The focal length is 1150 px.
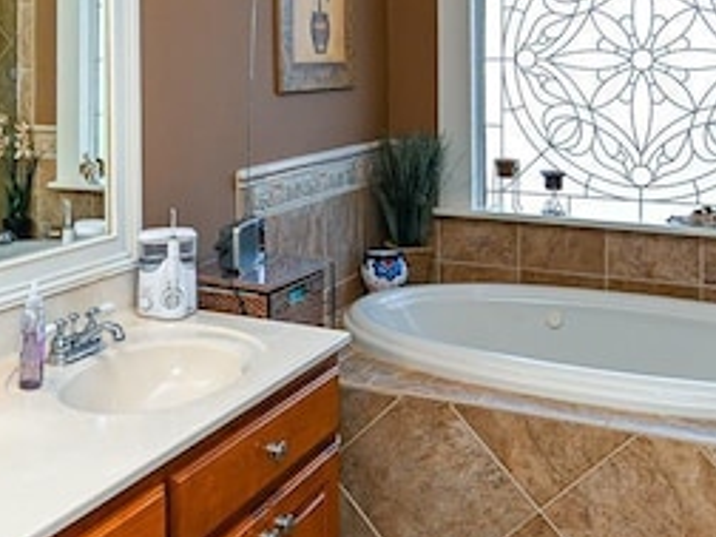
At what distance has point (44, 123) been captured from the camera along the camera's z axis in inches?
93.9

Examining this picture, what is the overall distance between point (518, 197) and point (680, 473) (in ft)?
6.17

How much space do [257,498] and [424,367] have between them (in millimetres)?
1203

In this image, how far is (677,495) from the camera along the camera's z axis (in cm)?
273

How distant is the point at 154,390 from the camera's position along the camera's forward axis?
2.35 m

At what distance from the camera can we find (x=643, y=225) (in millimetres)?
4169

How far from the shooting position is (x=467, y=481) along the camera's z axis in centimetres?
295

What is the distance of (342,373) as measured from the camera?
319cm

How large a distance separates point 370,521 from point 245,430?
1.18m

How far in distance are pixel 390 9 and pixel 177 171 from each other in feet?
5.90

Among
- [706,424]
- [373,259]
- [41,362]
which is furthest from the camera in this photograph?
[373,259]

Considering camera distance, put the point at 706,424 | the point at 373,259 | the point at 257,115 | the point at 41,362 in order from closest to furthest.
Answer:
1. the point at 41,362
2. the point at 706,424
3. the point at 257,115
4. the point at 373,259

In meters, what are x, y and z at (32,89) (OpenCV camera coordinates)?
(-0.68, -0.37, 2.35)

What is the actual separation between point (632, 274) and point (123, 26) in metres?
2.23

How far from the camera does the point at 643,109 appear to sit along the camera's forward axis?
4250mm

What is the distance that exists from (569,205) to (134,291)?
2.18 m

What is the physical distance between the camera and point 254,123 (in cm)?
343

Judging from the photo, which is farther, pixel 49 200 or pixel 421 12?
pixel 421 12

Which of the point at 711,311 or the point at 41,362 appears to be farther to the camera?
the point at 711,311

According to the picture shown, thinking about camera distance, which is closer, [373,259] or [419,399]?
[419,399]

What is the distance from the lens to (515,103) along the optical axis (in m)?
4.45

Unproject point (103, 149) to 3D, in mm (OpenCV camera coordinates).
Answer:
(-583, -273, 2594)

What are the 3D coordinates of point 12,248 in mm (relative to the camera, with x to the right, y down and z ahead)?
(-702, -41, 2279)
